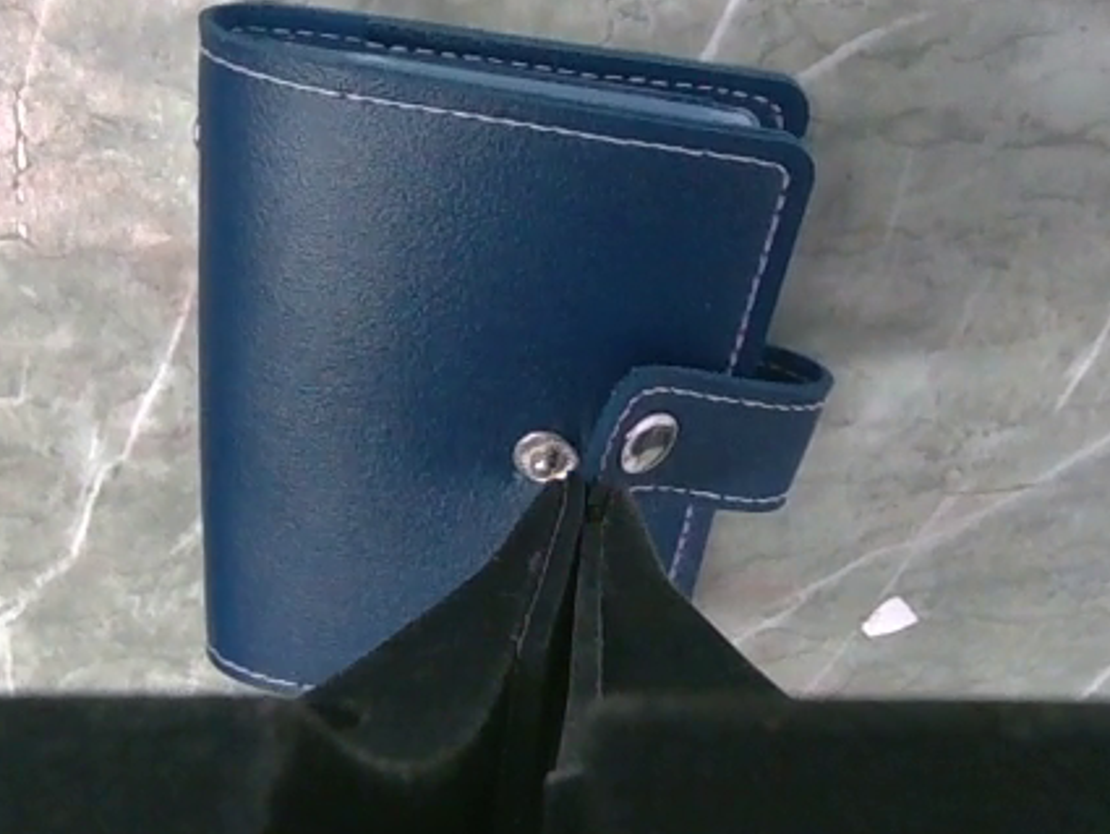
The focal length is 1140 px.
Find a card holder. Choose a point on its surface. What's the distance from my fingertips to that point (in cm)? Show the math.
Where the fingertips would meet: pixel (585, 503), depth ~ 14.9 cm
Card holder: pixel (505, 207), depth ~ 14.3 cm
Ahead = object depth - fingertip depth = 14.3 - 14.9 = -0.6 cm
Right of the fingertips ~ -1.0 cm
Down from the fingertips ~ -3.8 cm
Distance = sqrt(ahead**2 + right**2 + down**2) = sqrt((-0.6)**2 + (-1.0)**2 + (-3.8)**2) = 4.0 cm
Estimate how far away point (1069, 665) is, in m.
0.214
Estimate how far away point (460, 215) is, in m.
0.144
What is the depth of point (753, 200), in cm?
14.5
